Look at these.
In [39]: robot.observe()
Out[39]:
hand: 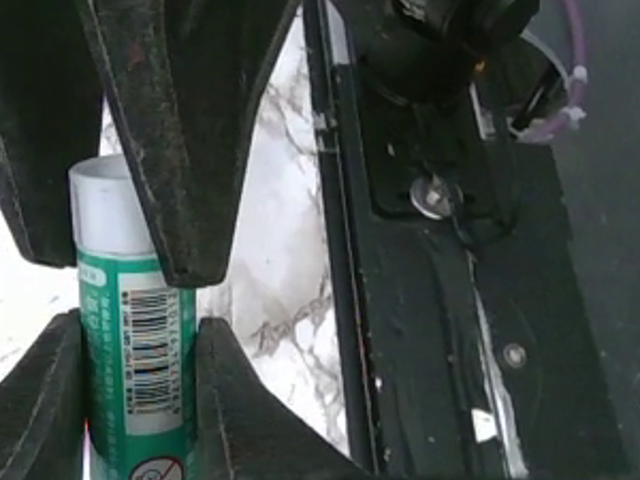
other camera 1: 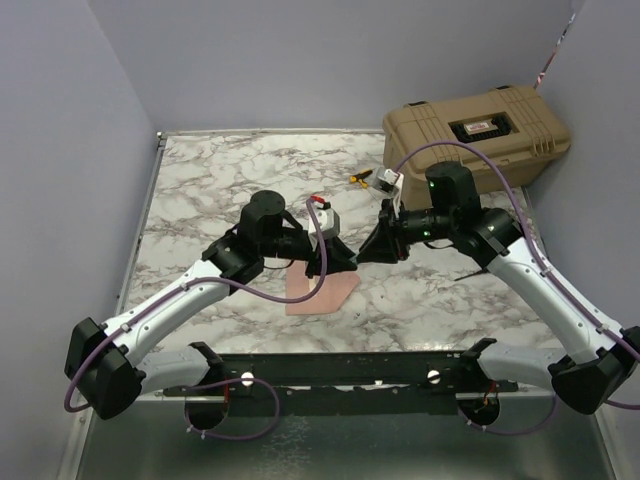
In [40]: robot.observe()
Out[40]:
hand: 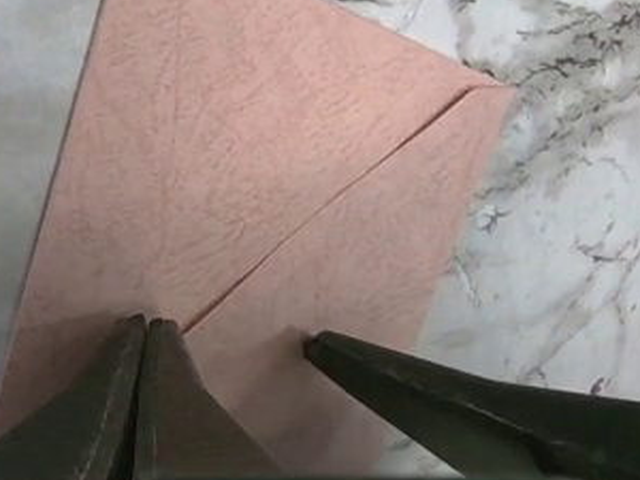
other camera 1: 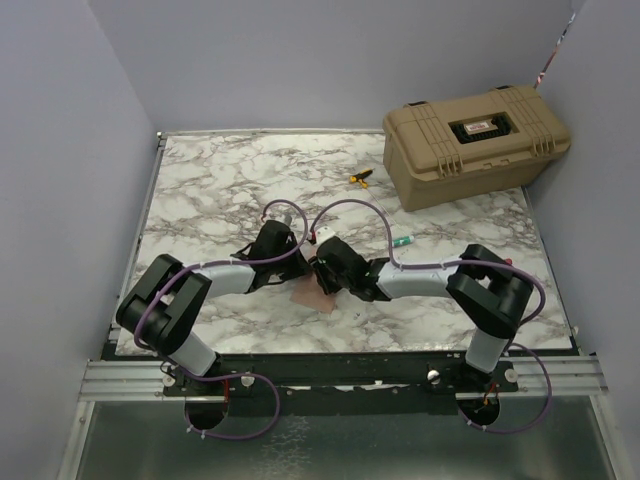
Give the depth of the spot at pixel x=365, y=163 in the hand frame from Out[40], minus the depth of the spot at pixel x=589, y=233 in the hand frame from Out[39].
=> -32.6 cm
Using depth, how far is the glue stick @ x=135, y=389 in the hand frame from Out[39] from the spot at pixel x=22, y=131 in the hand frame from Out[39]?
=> ~4.4 cm
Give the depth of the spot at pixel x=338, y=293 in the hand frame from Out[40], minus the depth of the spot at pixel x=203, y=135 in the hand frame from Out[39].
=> 6.8 cm
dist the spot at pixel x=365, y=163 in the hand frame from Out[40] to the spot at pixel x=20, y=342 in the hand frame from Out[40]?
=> ~8.2 cm
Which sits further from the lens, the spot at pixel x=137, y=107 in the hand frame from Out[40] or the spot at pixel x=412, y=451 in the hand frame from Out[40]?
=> The spot at pixel x=412, y=451 in the hand frame from Out[40]
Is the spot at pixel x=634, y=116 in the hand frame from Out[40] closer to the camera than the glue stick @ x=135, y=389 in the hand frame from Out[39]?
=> No
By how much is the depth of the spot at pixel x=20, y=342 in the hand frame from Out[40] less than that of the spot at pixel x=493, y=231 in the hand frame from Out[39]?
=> 35.5 cm
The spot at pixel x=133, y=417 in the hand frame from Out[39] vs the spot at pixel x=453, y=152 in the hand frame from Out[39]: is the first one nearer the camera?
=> Yes
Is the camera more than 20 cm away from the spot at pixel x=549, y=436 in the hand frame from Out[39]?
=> Yes
